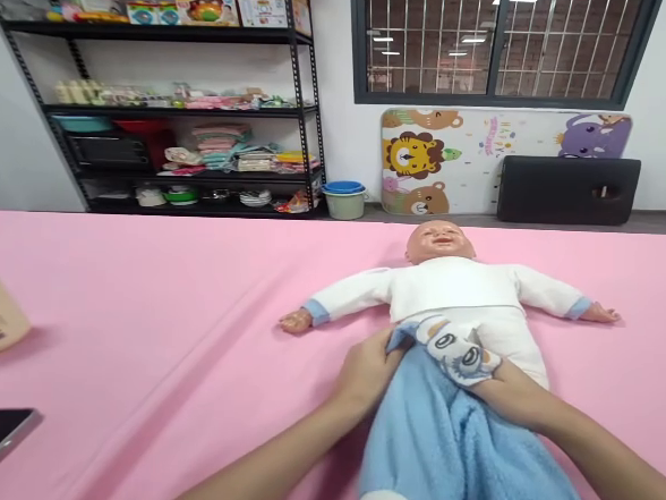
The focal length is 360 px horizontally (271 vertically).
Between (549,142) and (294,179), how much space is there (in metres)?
1.691

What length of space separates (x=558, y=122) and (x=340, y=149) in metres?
1.453

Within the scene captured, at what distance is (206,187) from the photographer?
258.0cm

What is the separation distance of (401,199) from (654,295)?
184.0cm

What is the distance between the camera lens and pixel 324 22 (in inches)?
72.34

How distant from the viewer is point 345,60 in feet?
6.303

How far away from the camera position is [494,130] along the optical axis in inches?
79.99

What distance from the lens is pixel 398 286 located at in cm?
51.6

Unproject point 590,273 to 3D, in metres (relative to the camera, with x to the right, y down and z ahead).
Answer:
(0.473, 0.063, 0.606)

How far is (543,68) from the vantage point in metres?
1.958

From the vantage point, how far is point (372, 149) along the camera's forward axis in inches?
86.62

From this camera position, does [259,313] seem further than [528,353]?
Yes

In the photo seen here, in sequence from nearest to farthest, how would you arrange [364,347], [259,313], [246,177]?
[364,347] → [259,313] → [246,177]

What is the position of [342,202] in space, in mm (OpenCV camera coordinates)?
(61, -400, 2277)

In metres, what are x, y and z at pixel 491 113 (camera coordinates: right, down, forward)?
(0.976, -1.129, 1.992)

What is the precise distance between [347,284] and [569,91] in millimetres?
2547

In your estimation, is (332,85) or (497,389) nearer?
(497,389)

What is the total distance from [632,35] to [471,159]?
4.360 ft

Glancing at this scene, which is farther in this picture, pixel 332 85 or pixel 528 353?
pixel 332 85

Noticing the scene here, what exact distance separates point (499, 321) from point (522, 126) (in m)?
2.222

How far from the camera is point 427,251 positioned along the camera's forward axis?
55.6 cm

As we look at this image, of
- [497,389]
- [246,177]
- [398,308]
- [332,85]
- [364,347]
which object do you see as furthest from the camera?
[246,177]

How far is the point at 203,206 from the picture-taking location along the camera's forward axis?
8.833 ft
